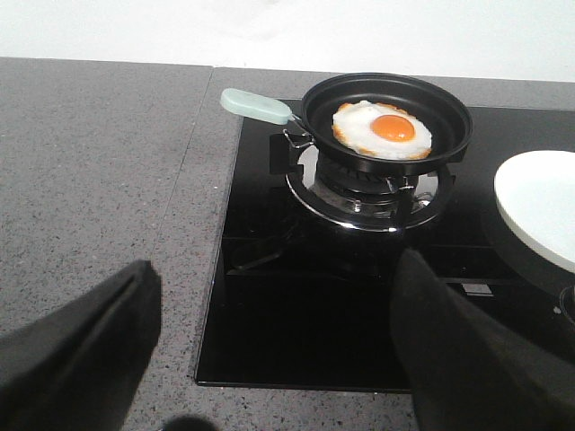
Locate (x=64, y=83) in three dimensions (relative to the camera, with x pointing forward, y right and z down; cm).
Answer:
(63.4, -32.0, -15.9)

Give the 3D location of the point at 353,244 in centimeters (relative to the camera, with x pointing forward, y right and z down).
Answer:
(41.1, 6.1, 4.6)

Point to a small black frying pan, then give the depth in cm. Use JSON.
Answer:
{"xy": [393, 88], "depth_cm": 48.5}

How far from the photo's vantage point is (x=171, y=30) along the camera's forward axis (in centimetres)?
66.1

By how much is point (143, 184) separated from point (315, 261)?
20.9 cm

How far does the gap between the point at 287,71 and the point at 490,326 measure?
2.127ft

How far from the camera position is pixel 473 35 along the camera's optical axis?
2.156 feet

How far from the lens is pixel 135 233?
1.378 ft

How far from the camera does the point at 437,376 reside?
0.306ft

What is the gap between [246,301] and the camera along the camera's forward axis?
0.362 meters

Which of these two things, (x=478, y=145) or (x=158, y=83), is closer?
(x=478, y=145)

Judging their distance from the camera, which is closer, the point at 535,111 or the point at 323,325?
the point at 323,325

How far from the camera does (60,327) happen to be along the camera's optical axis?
0.077 metres

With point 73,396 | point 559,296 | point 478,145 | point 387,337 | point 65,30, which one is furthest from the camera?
point 65,30

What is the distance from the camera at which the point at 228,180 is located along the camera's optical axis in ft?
1.588

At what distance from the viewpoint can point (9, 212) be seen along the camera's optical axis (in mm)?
435

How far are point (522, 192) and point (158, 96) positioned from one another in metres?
0.472

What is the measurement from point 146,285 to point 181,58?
2.124 feet
